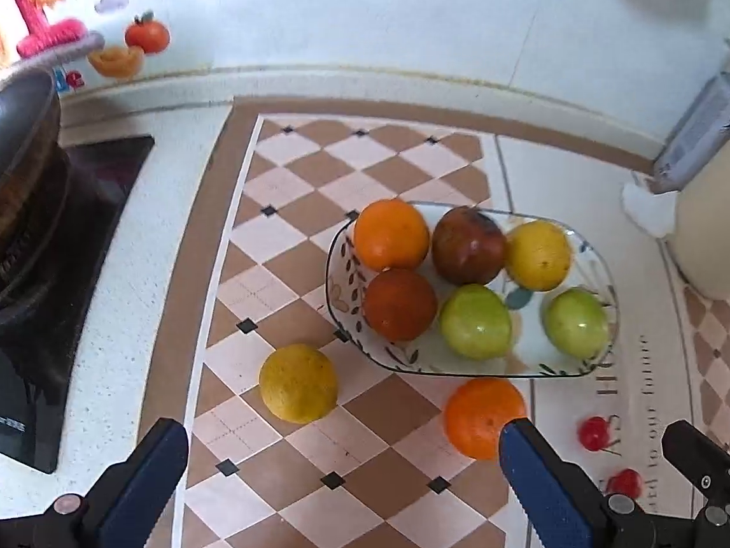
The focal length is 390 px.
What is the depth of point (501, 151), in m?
0.413
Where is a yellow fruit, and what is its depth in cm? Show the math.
Location: (299, 382)
Endpoints: (281, 347), (313, 420)
Size in pixels = √((313 − 281)² + (420 − 347)²) = 80 px
Physical size ≈ 5.6 cm
Depth = focal length × physical size ÷ size in pixels = 390 × 5.6 ÷ 80 = 27.3 cm
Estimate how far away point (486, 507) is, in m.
0.270
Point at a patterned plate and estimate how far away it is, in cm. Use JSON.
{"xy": [603, 283], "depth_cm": 32.0}
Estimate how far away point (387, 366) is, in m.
0.286
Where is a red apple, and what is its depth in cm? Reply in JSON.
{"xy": [468, 252], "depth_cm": 28.8}
